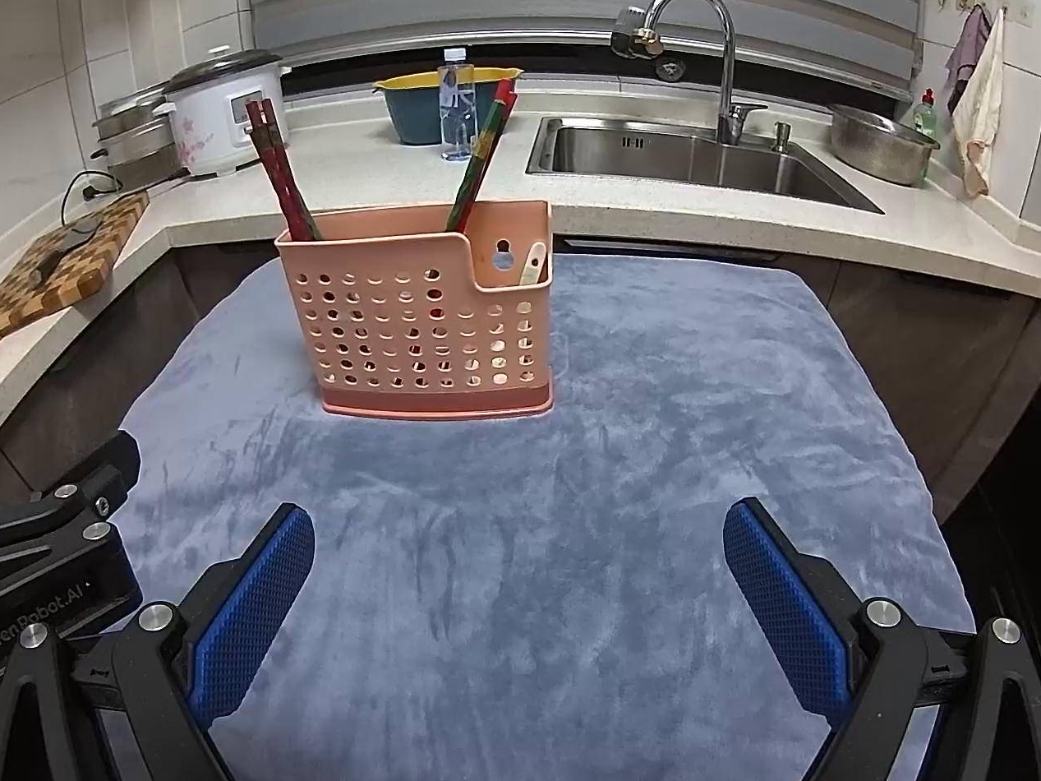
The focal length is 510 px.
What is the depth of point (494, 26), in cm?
95.4
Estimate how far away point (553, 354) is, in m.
0.430
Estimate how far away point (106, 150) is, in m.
0.772
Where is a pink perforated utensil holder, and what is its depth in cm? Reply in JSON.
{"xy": [418, 321], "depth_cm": 33.0}
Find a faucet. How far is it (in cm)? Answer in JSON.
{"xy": [637, 39], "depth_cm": 70.3}
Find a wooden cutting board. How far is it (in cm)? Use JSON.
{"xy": [85, 284], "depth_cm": 46.3}
